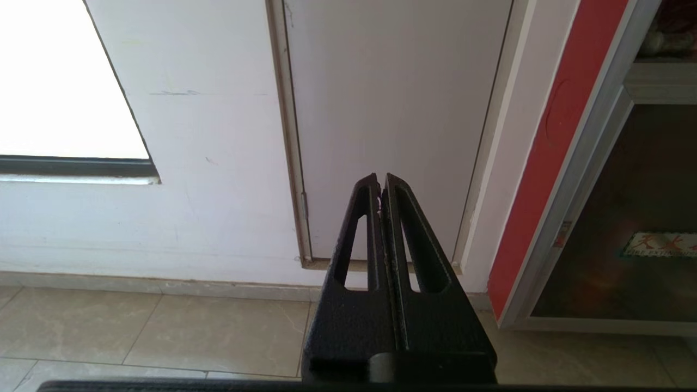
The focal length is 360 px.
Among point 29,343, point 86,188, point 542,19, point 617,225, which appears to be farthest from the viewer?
point 29,343

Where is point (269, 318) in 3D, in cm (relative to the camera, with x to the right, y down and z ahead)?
(-30.6, 44.0, 133.2)

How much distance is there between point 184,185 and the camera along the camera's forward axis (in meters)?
1.112

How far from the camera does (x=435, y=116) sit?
3.015 ft

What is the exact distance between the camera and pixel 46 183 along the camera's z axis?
117.3cm

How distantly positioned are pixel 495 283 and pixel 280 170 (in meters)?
0.762

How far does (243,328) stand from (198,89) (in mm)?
855

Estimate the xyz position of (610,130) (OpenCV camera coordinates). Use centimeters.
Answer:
(49.7, -13.7, 68.1)

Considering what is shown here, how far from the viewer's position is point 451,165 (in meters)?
1.004

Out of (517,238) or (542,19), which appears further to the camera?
(517,238)

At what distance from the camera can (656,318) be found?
1036mm

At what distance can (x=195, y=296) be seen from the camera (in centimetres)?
141.9

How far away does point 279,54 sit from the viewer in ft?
2.816

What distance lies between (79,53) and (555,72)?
47.90 inches

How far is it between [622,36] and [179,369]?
1.471 m

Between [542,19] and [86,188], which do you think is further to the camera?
[86,188]

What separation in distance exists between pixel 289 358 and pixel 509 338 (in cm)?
75.2

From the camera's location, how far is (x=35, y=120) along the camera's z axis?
111.8 centimetres

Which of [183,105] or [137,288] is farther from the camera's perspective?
[137,288]

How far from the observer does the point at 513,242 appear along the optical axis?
39.59 inches

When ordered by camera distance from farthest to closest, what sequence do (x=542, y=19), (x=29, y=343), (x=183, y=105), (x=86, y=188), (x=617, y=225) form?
(x=29, y=343) → (x=86, y=188) → (x=183, y=105) → (x=617, y=225) → (x=542, y=19)

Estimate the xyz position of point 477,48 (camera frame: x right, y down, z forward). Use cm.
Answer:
(28.9, -35.0, 81.0)

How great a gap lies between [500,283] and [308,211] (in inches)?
25.26
